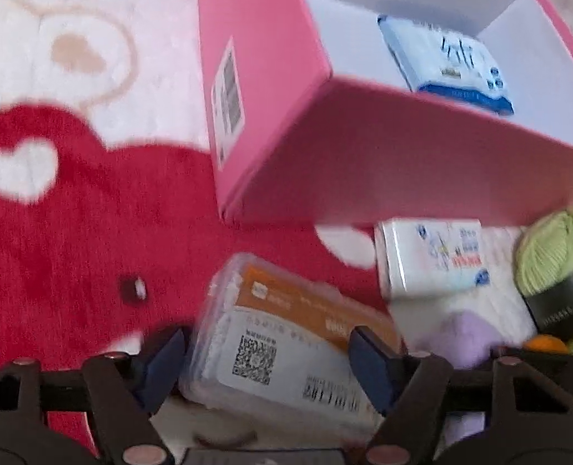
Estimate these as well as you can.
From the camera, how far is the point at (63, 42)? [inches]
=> The range from the camera to the point at (63, 42) is 7.3 inches.
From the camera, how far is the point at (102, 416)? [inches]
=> The range from the camera to the point at (102, 416) is 2.6 inches.
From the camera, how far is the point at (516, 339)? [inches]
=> The range from the camera to the point at (516, 339) is 9.6 inches.
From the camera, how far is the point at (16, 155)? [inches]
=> The range from the camera to the point at (16, 155) is 6.2 inches.
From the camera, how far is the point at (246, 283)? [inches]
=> The range from the camera to the point at (246, 283) is 5.5 inches.
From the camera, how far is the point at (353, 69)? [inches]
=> The range from the camera to the point at (353, 69) is 10.6 inches.
